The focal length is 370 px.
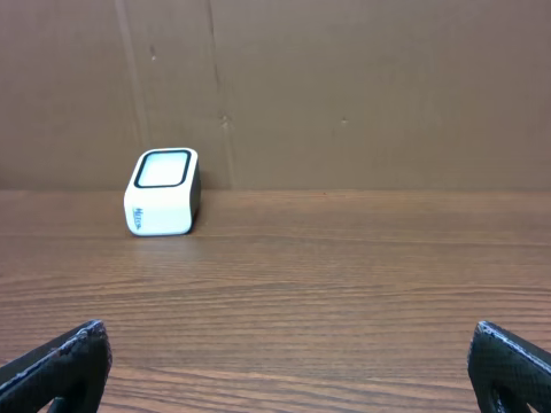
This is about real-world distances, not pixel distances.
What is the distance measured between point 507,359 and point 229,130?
569mm

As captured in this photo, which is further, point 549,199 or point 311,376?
point 549,199

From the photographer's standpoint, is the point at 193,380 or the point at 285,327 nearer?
the point at 193,380

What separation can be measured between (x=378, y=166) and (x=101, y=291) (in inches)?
17.05

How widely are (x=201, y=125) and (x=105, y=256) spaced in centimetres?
25.6

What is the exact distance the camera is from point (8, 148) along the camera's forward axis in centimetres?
68.8

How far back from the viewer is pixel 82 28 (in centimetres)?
57.3

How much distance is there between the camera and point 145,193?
501mm

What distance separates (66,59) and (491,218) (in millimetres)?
688

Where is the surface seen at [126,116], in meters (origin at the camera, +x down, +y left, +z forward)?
(-0.150, 0.247, 0.626)

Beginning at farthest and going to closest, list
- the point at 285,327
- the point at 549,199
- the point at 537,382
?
1. the point at 549,199
2. the point at 285,327
3. the point at 537,382

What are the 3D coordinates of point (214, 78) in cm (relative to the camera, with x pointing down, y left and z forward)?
(-19.8, 9.5, 57.7)

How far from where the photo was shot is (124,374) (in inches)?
12.27

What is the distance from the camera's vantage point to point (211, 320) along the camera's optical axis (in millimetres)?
363

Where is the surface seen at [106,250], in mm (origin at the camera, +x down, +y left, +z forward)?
(58, 221, 493)

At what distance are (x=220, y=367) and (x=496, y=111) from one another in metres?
0.515

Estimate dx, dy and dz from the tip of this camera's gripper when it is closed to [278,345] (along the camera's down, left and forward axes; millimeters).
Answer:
(89, 0, 234)

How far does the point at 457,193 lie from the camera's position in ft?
1.909

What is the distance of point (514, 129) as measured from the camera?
1.783 feet

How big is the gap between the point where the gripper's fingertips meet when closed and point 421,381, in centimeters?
24.3

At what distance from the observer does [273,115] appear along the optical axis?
588 millimetres

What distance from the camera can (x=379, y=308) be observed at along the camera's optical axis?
36.2 cm

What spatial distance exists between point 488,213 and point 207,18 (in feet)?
1.616

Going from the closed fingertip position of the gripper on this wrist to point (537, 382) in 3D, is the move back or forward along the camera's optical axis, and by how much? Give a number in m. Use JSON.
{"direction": "back", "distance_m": 0.027}

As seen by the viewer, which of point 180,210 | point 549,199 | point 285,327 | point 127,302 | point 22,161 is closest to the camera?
point 285,327

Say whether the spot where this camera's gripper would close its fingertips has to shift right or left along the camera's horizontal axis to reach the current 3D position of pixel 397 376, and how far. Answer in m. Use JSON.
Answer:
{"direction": "right", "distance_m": 0.094}

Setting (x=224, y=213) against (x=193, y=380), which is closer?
(x=193, y=380)
